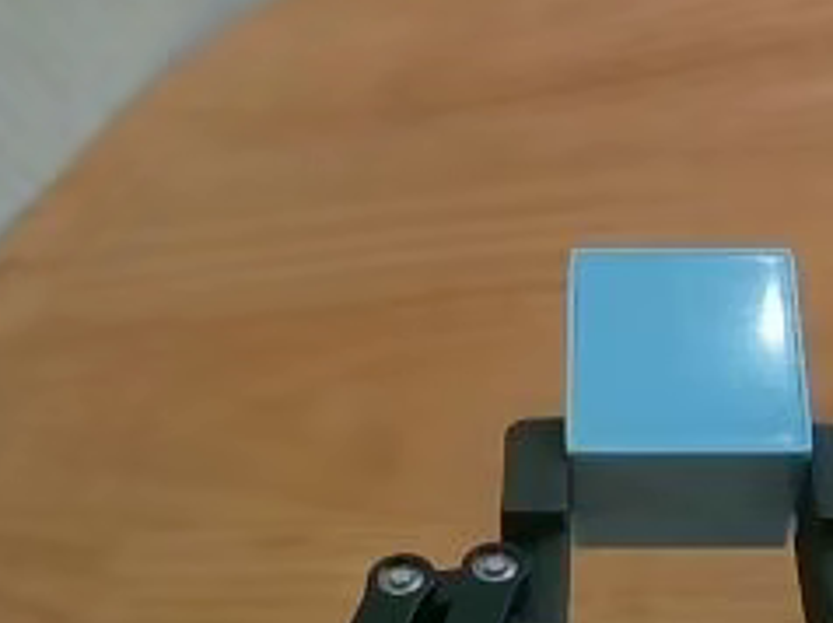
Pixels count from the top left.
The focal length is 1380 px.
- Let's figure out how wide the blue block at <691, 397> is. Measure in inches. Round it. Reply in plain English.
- That'd be about 1 inch.
